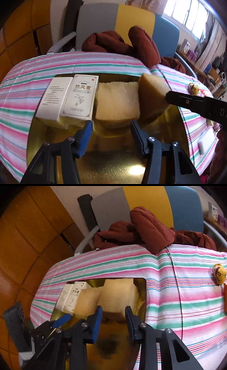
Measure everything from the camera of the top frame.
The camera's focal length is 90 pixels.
Q1. Find out if the spot at 89,150 is farther than 26 centimeters from the camera
(yes/no)
A1. No.

Q2. I'd like the distance from the camera to the spot at 97,60.
A2. Roughly 29.6 centimeters.

Q3. which one is more distant the spot at 79,98 or the spot at 157,65
A3. The spot at 157,65.

Q4. Let me know the depth of the spot at 163,67.
A4. Roughly 35.6 centimeters.

Q5. Which sits in front relative to the camera, the spot at 153,39 or the spot at 66,133?
A5. The spot at 66,133.

Q6. What's the length of the vector from the spot at 157,65 to the spot at 66,133?
A6. Roughly 43.0 centimeters.

Q7. How far is it from the spot at 97,60 over to the spot at 153,39?
A7. Roughly 75.2 centimeters.

